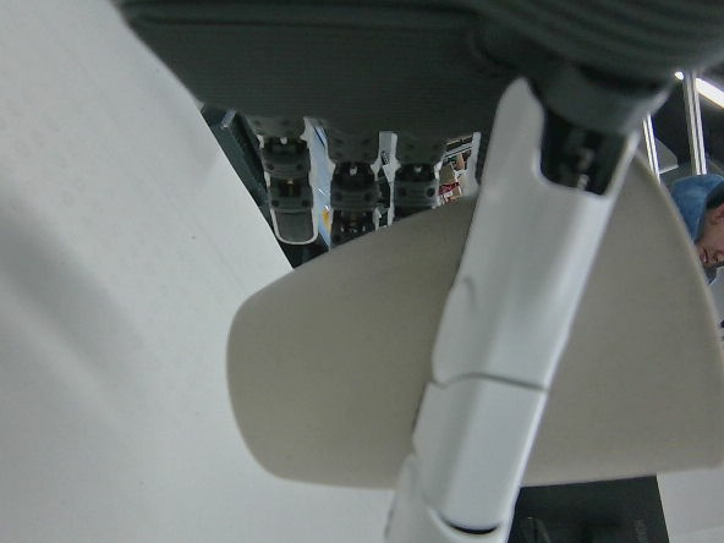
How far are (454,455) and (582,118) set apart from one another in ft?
0.16

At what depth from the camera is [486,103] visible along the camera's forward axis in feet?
0.28

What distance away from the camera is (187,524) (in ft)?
1.03

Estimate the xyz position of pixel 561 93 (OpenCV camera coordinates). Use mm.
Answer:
(24, -21, 68)

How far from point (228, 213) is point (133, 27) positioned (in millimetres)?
423

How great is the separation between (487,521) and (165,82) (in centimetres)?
45.5

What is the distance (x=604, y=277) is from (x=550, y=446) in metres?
0.03

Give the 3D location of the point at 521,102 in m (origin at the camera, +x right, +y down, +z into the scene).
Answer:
(0.020, -0.022, 0.072)

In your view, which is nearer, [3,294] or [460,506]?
[460,506]

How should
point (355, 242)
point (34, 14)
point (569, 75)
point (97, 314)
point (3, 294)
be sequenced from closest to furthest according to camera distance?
point (569, 75), point (355, 242), point (3, 294), point (97, 314), point (34, 14)

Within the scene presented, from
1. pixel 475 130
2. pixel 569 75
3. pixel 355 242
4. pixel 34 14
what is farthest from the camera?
pixel 34 14

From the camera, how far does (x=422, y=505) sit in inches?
3.38

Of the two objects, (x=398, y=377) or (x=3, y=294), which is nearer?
(x=398, y=377)

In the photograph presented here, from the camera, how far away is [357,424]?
114mm

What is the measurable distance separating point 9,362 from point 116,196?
0.452ft

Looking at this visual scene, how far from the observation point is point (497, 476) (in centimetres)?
8.2

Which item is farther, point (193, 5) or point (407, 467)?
point (407, 467)

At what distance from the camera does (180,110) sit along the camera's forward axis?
466 millimetres

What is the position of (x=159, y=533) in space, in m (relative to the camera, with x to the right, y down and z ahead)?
(-0.105, 0.136, 0.291)

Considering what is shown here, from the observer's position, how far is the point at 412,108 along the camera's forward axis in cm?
8.7

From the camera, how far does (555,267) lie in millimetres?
73

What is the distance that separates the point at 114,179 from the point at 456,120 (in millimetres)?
314

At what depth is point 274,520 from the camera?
0.40m
